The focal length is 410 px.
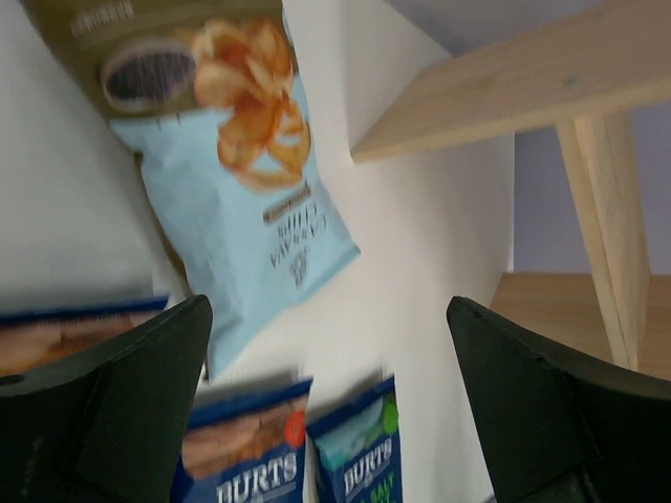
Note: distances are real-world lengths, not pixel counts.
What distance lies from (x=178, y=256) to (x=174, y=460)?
0.564ft

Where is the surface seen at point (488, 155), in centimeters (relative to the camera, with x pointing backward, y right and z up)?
(-68.9, 25.5, 16.9)

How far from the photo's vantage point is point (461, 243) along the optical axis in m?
0.62

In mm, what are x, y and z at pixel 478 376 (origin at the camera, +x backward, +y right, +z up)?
(-121, 42, -36)

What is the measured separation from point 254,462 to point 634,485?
305mm

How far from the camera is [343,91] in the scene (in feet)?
1.42

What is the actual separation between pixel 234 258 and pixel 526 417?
0.20 m

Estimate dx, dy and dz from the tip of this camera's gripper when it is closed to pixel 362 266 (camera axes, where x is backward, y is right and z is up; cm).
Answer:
(-30.2, 3.0, 0.7)

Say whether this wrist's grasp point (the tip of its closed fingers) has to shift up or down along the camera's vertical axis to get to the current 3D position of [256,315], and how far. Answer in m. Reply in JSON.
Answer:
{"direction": "down", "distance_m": 0.022}

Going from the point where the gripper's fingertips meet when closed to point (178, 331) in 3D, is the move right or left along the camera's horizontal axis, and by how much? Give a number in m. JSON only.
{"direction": "left", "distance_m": 0.044}

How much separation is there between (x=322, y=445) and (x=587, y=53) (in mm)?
407

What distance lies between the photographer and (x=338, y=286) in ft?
1.39

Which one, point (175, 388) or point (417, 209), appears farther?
point (417, 209)

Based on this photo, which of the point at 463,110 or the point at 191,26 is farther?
the point at 463,110

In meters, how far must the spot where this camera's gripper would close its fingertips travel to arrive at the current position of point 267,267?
0.14

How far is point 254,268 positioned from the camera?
0.27m

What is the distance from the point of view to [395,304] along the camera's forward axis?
1.628 ft

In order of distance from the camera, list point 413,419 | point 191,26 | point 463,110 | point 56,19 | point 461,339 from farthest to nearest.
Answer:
point 413,419, point 463,110, point 191,26, point 56,19, point 461,339

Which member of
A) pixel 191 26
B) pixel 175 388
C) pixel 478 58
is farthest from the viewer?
pixel 478 58

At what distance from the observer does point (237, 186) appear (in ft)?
0.79

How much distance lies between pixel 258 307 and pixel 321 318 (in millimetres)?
134

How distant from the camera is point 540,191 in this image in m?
0.78

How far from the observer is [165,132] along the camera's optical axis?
0.22 metres

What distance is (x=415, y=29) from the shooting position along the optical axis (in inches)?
21.03

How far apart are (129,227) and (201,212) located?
0.236ft

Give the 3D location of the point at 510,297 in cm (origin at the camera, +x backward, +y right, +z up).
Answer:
(-68.0, 28.9, -7.0)

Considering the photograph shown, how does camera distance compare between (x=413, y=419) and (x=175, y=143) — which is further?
(x=413, y=419)
